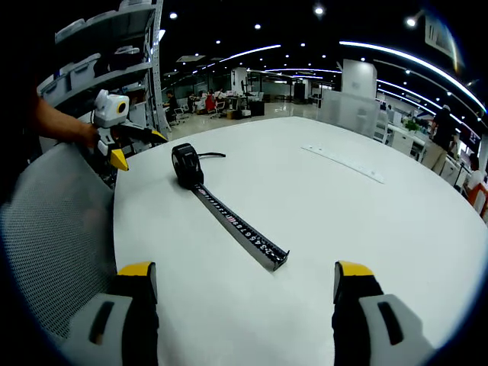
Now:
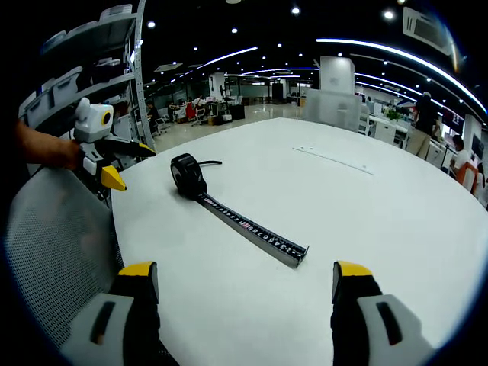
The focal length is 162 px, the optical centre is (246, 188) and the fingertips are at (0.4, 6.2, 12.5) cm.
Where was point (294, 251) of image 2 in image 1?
[274, 254]
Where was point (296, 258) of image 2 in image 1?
[273, 261]
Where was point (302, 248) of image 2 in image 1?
[282, 252]
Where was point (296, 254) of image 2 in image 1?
[275, 257]
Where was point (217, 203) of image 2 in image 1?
[210, 195]
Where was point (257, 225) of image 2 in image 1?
[242, 221]
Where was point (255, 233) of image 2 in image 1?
[239, 229]
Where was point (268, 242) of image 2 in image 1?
[249, 240]
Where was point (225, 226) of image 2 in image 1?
[213, 218]
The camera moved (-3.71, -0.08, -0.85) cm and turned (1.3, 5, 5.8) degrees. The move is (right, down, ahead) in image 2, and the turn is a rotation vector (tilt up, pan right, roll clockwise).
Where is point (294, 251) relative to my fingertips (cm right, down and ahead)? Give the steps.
Match in image 1: (274, 254)
Lens distortion: too large to triangulate
Depth by eye ≈ 19.3 cm
Right of the camera ≈ 6.2 cm
Down from the camera ≈ 8.2 cm
Offset = (right, down, depth) − fingertips = (6.2, 8.2, 19.3) − (0.4, 6.2, 12.5) = (5.8, 2.0, 6.8) cm
Would closing now pinch that exact spot? no
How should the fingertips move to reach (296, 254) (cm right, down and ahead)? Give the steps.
Match in image 1: (275, 257)
Lens distortion: too large to triangulate
Depth by eye ≈ 19.0 cm
Right of the camera ≈ 6.4 cm
Down from the camera ≈ 8.5 cm
Offset = (right, down, depth) − fingertips = (6.4, 8.5, 19.0) − (0.4, 6.2, 12.5) = (6.0, 2.3, 6.5) cm
Would closing now pinch that exact spot? no
